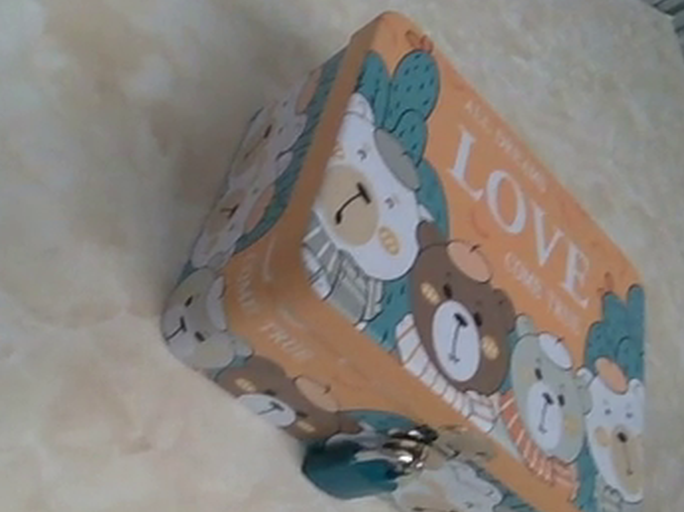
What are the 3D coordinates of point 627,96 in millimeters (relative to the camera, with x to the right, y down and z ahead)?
(217, -121, 634)

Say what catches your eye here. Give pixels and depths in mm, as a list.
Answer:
- tin (423,280): 241 mm
- padlock (363,463): 266 mm

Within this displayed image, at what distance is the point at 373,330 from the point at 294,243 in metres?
0.03

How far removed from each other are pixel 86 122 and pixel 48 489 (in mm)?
123

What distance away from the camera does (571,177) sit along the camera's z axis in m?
0.52

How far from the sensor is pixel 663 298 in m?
0.56

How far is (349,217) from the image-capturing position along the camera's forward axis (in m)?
0.23

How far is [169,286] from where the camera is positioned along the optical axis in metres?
0.26

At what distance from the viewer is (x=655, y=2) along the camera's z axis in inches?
32.47

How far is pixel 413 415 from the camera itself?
0.25 m

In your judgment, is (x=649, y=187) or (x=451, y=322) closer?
(x=451, y=322)

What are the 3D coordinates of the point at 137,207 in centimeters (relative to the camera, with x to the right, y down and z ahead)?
(-7.0, -1.7, 26.5)

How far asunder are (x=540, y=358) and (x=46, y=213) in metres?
0.17

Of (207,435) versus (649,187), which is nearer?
(207,435)

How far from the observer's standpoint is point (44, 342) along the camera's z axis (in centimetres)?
22.3

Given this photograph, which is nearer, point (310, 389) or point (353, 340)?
point (353, 340)

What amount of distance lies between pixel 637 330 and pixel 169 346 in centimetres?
19.5

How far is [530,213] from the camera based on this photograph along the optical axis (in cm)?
30.2
